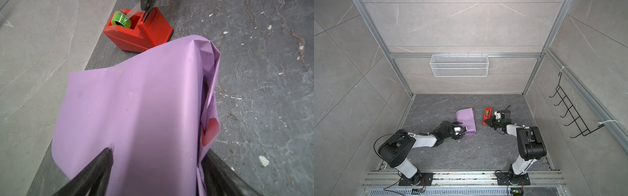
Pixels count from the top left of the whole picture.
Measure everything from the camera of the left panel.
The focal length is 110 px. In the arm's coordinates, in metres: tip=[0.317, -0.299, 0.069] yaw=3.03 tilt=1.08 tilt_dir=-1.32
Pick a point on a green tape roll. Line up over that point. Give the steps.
Green tape roll: pixel (120, 20)
Where the gripper would land: (156, 156)
Error right in the image ≈ -0.071 m
Error up in the image ≈ 0.229 m
Image right, in the arm's axes = (cos(yaw), sin(yaw)) = (cos(3.03), sin(3.03)) = (-0.994, 0.111)
Image up, in the arm's axes = (-sin(yaw), cos(yaw)) = (-0.111, -0.994)
Move = error right * image right + error up * image up = -0.071 * (-0.994, 0.111) + 0.229 * (-0.111, -0.994) = (0.045, -0.236) m
Goal = tip + move = (0.317, -0.299) + (0.045, -0.236) = (0.362, -0.535) m
Distance to move = sqrt(0.045^2 + (-0.236)^2) = 0.240 m
Lined up before moving (within 0.02 m)? 0.240 >= 0.02, so no
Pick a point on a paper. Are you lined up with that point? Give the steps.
Paper: pixel (144, 101)
Where the gripper would land: (156, 156)
Error right in the image ≈ 0.004 m
Error up in the image ≈ 0.038 m
Image right, in the arm's axes = (cos(yaw), sin(yaw)) = (cos(3.03), sin(3.03)) = (-0.994, 0.111)
Image up, in the arm's axes = (-sin(yaw), cos(yaw)) = (-0.111, -0.994)
Move = error right * image right + error up * image up = 0.004 * (-0.994, 0.111) + 0.038 * (-0.111, -0.994) = (-0.008, -0.037) m
Goal = tip + move = (0.317, -0.299) + (-0.008, -0.037) = (0.309, -0.336) m
Distance to move = sqrt((-0.008)^2 + (-0.037)^2) = 0.038 m
Lined up (within 0.02 m)? 0.038 >= 0.02, so no
